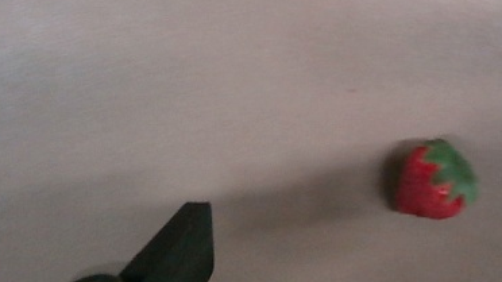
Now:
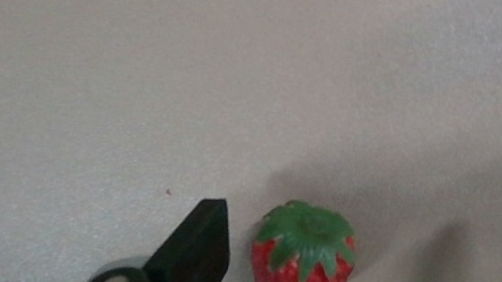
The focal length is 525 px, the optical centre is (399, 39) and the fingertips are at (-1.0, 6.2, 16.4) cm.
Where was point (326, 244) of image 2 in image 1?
[468, 183]
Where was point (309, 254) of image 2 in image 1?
[458, 185]
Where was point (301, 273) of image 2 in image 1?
[449, 195]
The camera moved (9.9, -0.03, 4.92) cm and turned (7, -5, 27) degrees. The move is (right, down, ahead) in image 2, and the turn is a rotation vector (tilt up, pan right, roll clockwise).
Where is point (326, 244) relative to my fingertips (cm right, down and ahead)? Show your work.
In image 1: (468, 183)
Lens distortion: small
With the camera's turn undone = (468, 183) rotated by (-7, 5, -27) degrees = (594, 194)
Parallax in x = 594 - 326 = 268 px
Pixels from centre = 594 - 399 = 195 px
Depth = (focal length * move right - pixels from centre * move ahead) / parallax = (525 * 9.9 - 195 * 4.92) / 268 = (5197.5 - 959.4) / 268 = 4238.1 / 268 = 15.8 cm
Right of the camera = (x - centre x) * depth / focal length = (326 - 399) * 15.8 / 525 = -2.2 cm
Down from the camera = (y - centre y) * depth / focal length = (244 - 39) * 15.8 / 525 = 6.2 cm
From the fingertips = (right, down, depth) - fingertips = (-2.2, 6.2, 15.8) - (-1.0, 6.2, 16.4) = (-1.2, 0.0, -0.6) cm
Between the fingers? yes
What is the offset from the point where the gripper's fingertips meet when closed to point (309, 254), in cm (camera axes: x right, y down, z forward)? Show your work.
In image 1: (458, 185)
Lens distortion: small
With the camera's turn undone = (458, 185) rotated by (-7, 5, -27) degrees = (586, 201)
Parallax in x = 586 - 309 = 277 px
Pixels from centre = 586 - 399 = 187 px
Depth = (focal length * move right - pixels from centre * move ahead) / parallax = (525 * 9.9 - 187 * 4.92) / 277 = (5197.5 - 920.04) / 277 = 4277.46 / 277 = 15.4 cm
Right of the camera = (x - centre x) * depth / focal length = (309 - 399) * 15.4 / 525 = -2.6 cm
Down from the camera = (y - centre y) * depth / focal length = (254 - 39) * 15.4 / 525 = 6.3 cm
From the fingertips = (right, down, depth) - fingertips = (-2.6, 6.3, 15.4) - (-1.0, 6.2, 16.4) = (-1.6, 0.1, -1.0) cm
Between the fingers? yes
